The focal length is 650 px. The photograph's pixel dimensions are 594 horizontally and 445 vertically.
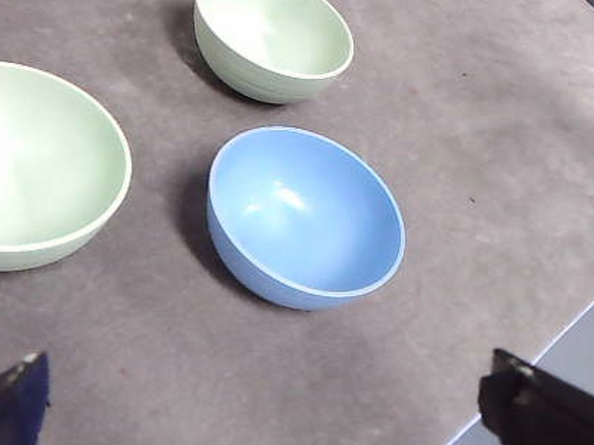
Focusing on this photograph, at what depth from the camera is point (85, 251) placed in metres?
0.406

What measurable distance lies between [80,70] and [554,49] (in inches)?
23.94

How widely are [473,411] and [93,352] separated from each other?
258 mm

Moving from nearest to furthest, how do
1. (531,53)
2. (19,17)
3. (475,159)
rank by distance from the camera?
(19,17)
(475,159)
(531,53)

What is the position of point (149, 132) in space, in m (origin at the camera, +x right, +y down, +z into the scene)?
(-0.111, -0.068, 0.489)

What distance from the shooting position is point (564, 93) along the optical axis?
78.4cm

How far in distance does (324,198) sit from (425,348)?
0.431ft

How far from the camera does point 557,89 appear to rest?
2.564ft

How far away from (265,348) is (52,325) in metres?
0.131

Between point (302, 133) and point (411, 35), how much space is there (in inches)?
12.52

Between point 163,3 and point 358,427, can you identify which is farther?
point 163,3

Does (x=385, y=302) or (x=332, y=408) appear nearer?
(x=332, y=408)

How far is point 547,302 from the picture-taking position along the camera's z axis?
0.547 m

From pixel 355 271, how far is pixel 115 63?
10.06 inches

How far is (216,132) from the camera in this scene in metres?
0.518

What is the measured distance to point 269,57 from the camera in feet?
1.961

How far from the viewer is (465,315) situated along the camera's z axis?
50.1 cm

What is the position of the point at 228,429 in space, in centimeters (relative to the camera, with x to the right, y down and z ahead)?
(-4.0, 12.0, 37.0)

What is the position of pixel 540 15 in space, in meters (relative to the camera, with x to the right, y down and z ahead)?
(0.322, -0.276, 0.892)

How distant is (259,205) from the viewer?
473 mm

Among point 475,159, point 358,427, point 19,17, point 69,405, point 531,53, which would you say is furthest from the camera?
point 531,53

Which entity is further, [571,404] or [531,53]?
[531,53]

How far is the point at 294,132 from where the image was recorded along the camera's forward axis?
0.468 meters
